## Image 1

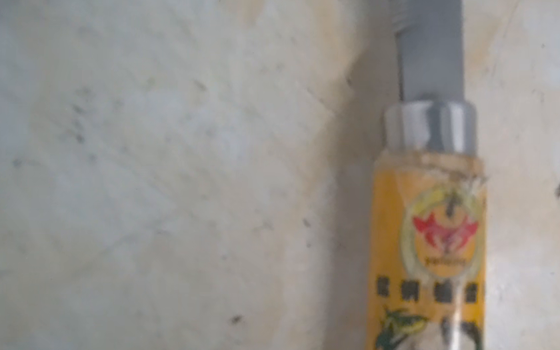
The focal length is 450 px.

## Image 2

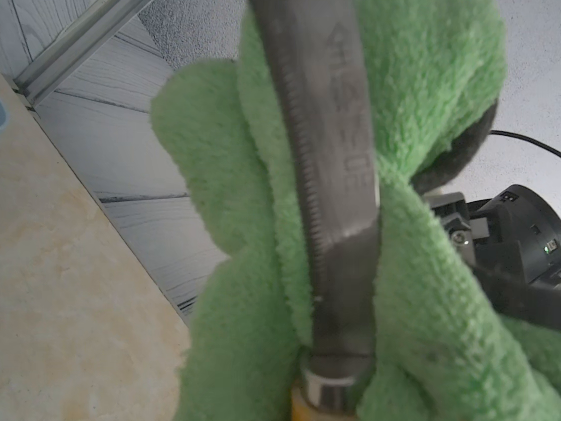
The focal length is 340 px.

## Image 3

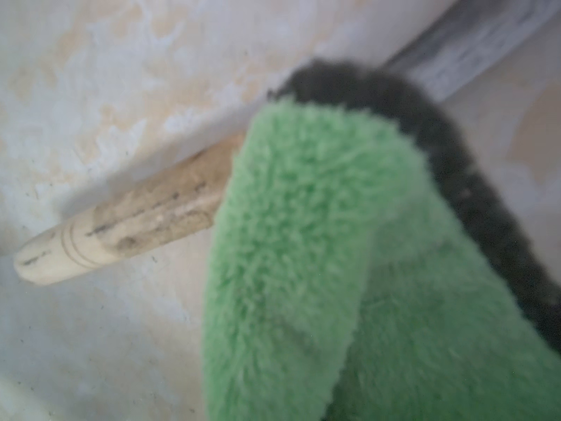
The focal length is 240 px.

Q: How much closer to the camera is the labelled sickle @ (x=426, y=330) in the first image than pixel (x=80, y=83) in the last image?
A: 3.1 cm
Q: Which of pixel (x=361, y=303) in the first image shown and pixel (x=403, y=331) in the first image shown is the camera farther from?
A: pixel (x=361, y=303) in the first image shown
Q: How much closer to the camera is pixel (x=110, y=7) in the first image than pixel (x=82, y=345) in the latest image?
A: 6.5 cm
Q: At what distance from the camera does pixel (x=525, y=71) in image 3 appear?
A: about 5.4 cm
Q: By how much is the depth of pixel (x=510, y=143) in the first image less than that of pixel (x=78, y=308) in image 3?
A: 4.6 cm
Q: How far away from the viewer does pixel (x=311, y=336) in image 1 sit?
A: about 8.2 cm
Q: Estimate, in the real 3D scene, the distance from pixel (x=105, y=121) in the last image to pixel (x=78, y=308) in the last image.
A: about 11.1 cm
